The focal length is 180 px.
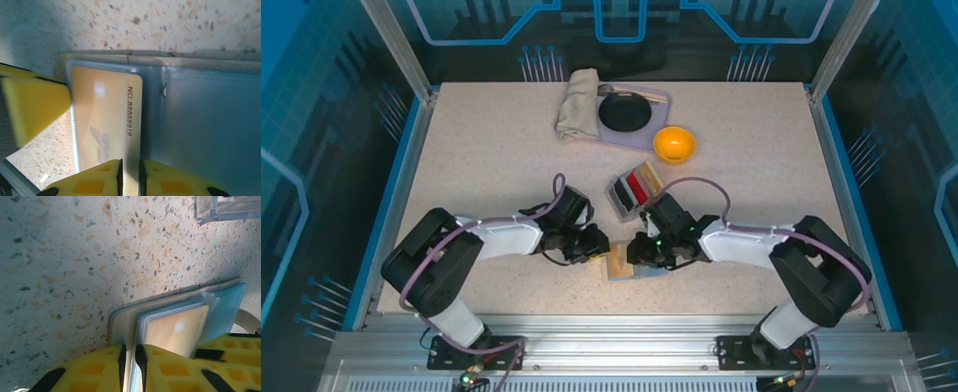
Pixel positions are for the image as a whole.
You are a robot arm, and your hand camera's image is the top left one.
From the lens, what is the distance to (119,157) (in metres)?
0.10

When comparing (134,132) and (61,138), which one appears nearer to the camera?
(134,132)

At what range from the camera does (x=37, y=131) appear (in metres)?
0.09

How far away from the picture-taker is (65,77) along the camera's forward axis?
0.427 feet

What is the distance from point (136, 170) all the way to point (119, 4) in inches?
3.40

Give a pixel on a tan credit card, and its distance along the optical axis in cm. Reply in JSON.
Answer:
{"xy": [105, 113], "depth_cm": 10.1}

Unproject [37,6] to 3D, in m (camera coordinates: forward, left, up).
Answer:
(0.129, 0.067, 0.066)

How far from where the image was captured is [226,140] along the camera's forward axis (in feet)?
0.24

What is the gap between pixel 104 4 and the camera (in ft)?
0.32

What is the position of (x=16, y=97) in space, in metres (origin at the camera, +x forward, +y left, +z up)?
(0.083, 0.054, 0.000)

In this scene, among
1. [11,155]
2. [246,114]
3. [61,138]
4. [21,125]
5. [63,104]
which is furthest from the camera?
[11,155]

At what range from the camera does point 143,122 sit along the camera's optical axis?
3.59 inches

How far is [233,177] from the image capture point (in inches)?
2.98

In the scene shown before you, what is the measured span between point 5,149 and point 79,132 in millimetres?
44

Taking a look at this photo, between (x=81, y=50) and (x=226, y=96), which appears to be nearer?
(x=226, y=96)

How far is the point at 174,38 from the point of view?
0.08 meters

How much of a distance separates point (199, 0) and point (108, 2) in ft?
0.15

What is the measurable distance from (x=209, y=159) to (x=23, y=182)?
0.906 feet
